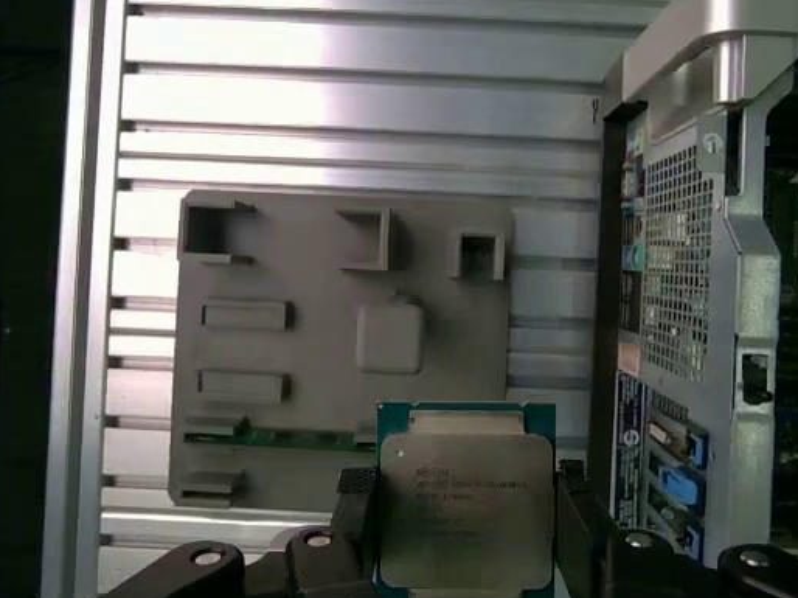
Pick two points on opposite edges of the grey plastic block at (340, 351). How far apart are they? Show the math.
Physical size ~ 21.6 cm
Opposite edges: (176, 345), (505, 358)
Apparent size = sqrt((505 - 176)**2 + (358 - 345)**2) = 329 px
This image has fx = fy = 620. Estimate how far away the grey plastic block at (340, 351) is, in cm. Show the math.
Distance = focal length * physical size / apparent size = 620 * 21.6 / 329 = 40.7 cm
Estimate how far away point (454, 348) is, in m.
0.405
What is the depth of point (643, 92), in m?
0.337
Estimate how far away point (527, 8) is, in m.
0.415
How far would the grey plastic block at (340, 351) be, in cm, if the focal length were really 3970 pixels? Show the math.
Distance = focal length * physical size / apparent size = 3970 * 21.6 / 329 = 260.6 cm
